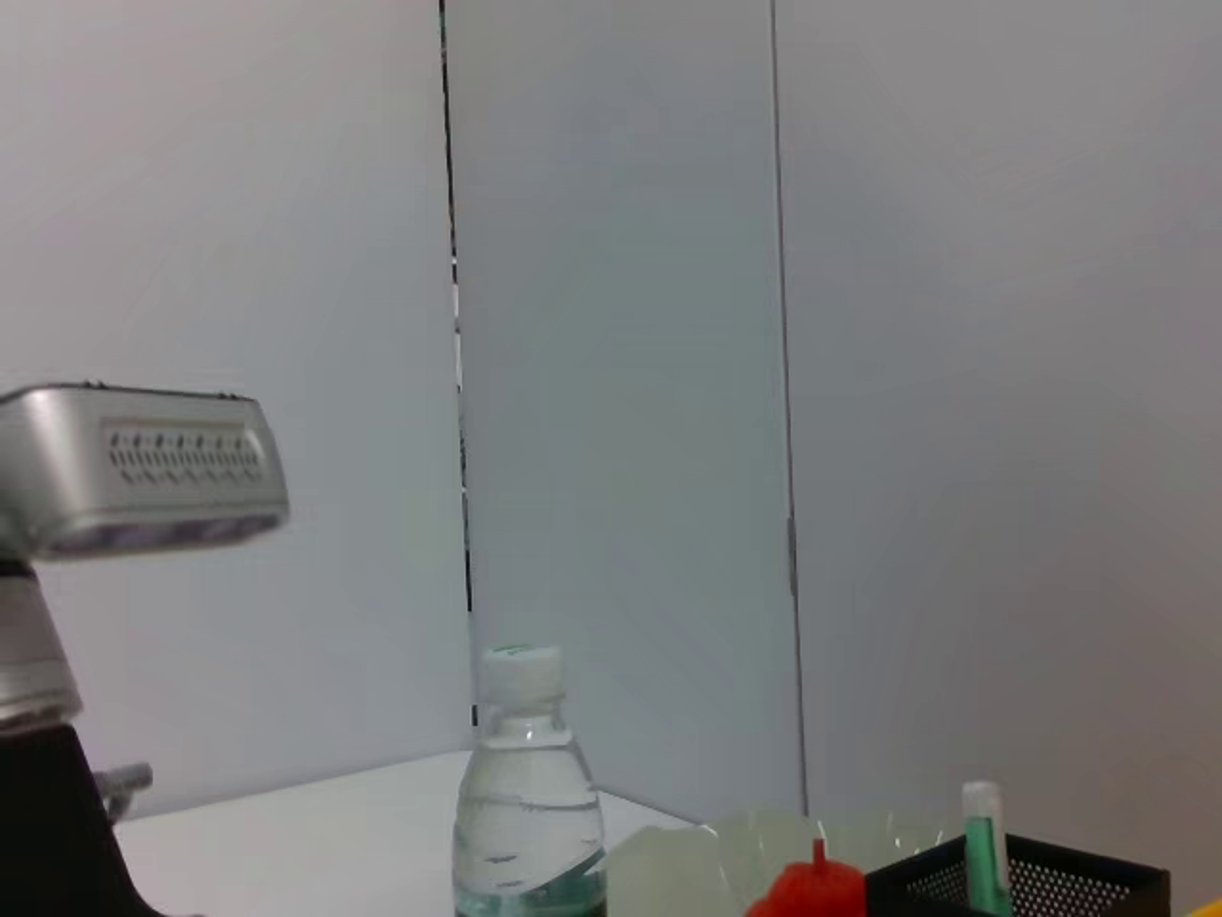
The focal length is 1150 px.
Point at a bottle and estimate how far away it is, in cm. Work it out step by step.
Pixel: (518, 803)
Opposite edges: (463, 781), (587, 781)
Apparent size = 587 - 463 = 124 px
Physical size ≈ 5.0 cm
Depth = focal length × physical size / apparent size = 1150 × 5.0 / 124 = 46.4 cm
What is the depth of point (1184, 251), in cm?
51.4
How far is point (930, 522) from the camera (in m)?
0.632
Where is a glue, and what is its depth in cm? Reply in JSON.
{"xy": [980, 835], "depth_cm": 42.0}
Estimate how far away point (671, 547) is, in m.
0.815
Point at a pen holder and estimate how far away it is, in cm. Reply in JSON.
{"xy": [1041, 885], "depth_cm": 42.1}
